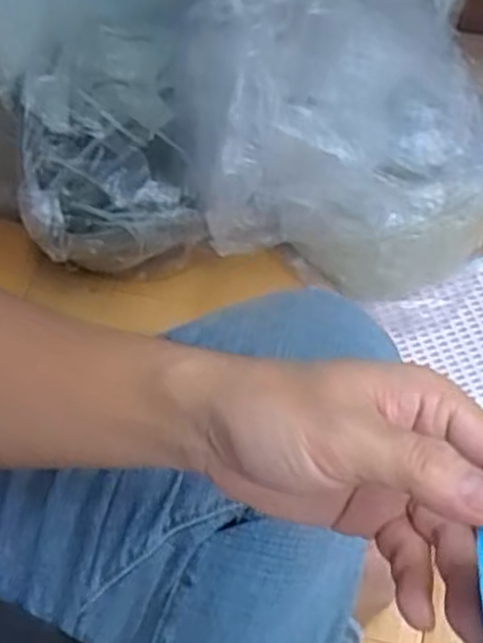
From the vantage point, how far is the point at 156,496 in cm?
41.6

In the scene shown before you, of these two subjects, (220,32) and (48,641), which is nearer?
(48,641)

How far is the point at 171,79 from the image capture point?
2.106 ft

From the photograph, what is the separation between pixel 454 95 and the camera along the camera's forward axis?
654mm

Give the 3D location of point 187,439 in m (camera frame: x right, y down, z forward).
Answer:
(-0.020, 0.045, 0.299)

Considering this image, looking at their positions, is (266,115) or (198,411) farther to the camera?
(266,115)

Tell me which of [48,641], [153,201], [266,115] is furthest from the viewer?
[153,201]

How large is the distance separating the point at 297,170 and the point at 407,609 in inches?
17.48

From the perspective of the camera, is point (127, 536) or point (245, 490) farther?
point (127, 536)

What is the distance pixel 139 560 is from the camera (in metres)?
0.42

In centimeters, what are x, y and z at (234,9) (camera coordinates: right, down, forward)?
(-0.5, -22.6, 57.4)

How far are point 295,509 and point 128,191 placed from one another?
16.32 inches

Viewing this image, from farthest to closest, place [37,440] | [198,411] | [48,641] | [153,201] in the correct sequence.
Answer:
[153,201] → [48,641] → [37,440] → [198,411]

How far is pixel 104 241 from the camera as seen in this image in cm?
65.7

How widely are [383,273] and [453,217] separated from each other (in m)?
0.08

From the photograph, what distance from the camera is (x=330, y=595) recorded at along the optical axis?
1.519 feet

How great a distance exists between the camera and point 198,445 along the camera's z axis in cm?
29.7

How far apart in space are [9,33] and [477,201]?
0.40 m

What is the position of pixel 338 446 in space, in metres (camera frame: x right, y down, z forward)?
(0.031, 0.040, 0.248)

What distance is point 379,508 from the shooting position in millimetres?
290

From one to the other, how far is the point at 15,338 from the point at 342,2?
15.17 inches

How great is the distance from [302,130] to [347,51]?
7.1 cm

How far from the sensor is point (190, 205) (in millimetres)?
675
